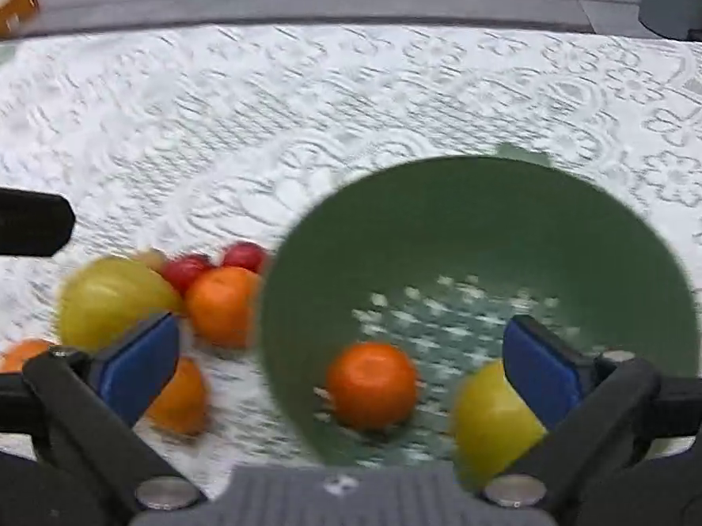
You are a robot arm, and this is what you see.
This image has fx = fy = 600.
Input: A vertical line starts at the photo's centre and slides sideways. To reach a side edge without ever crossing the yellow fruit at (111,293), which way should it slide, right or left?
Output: Right.
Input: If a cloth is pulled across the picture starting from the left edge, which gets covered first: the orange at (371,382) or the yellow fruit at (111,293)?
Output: The yellow fruit.
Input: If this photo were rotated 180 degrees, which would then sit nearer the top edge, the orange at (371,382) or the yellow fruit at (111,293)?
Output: The orange.
